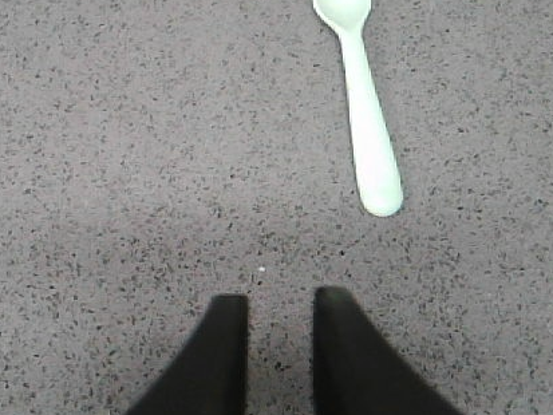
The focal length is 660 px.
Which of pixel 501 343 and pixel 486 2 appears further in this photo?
pixel 486 2

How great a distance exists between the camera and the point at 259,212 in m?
0.338

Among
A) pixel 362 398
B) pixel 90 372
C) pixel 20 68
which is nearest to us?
pixel 362 398

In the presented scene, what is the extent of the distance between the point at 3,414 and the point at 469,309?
22.1 centimetres

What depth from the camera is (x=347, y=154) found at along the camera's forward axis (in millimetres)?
348

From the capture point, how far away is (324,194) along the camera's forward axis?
0.341 meters

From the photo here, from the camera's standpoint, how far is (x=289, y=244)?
13.10 inches

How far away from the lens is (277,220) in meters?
0.337

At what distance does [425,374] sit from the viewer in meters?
0.316

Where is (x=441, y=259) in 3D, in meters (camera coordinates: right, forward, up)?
(0.082, 0.332, -0.026)

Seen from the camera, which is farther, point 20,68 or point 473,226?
point 20,68

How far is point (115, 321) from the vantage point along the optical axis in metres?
0.320

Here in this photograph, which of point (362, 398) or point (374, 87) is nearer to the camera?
point (362, 398)

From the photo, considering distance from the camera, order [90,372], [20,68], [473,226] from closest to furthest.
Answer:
1. [90,372]
2. [473,226]
3. [20,68]

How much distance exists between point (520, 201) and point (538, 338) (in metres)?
0.068

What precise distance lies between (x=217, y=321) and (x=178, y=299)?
0.224m

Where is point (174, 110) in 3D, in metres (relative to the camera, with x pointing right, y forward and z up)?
(-0.055, 0.354, 0.052)

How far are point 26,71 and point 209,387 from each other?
0.317 m

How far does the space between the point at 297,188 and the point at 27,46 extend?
0.558 feet

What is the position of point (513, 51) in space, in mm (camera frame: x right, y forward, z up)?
(133, 369, 88)

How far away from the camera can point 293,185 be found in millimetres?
342

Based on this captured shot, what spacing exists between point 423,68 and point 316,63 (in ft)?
0.195

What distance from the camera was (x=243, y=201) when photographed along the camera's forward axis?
1.113 ft
